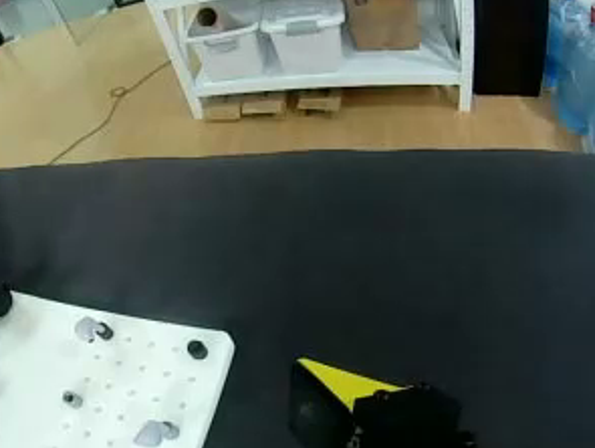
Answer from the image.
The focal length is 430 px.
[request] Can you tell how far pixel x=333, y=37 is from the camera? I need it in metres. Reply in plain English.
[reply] The distance from the camera to pixel x=333, y=37 is 1.48 metres.
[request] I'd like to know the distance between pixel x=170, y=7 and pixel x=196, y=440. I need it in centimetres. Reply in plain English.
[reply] The segment joining pixel x=170, y=7 and pixel x=196, y=440 has a length of 152 centimetres.
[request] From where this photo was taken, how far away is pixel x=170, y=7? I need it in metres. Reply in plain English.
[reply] Measured from the camera, pixel x=170, y=7 is 1.38 metres away.
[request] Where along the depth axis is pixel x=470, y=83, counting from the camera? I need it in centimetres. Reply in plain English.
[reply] Pixel x=470, y=83 sits 152 centimetres from the camera.
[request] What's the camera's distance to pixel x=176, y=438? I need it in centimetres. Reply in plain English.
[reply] From where the picture was taken, pixel x=176, y=438 is about 24 centimetres away.
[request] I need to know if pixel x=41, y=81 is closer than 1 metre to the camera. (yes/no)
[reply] No.
